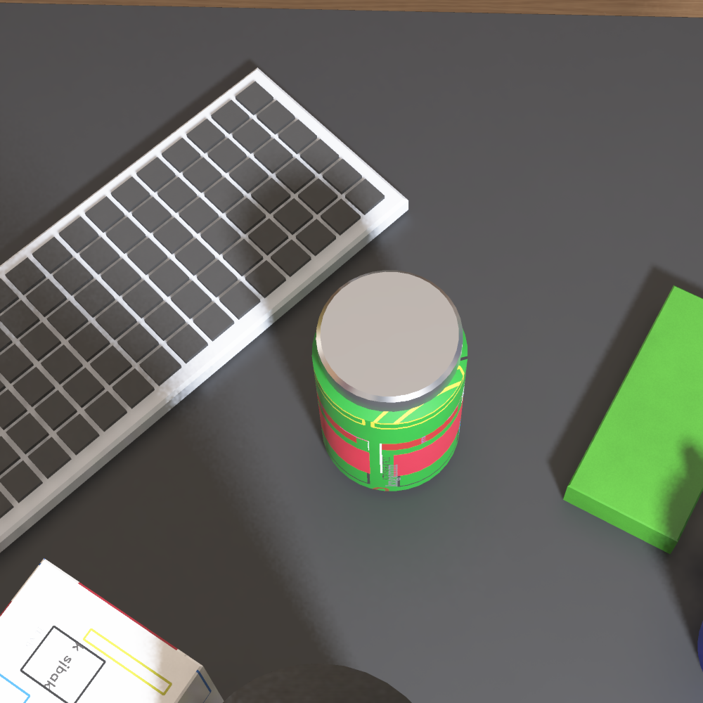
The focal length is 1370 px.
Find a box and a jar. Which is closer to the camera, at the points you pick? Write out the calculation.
Box: pixel (652, 434), depth ≈ 70.8 cm
Jar: pixel (390, 379), depth ≈ 61.9 cm
Depths: 61.9 < 70.8
Closer: jar
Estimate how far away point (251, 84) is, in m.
0.815
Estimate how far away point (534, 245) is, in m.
0.783
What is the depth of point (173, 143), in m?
0.803
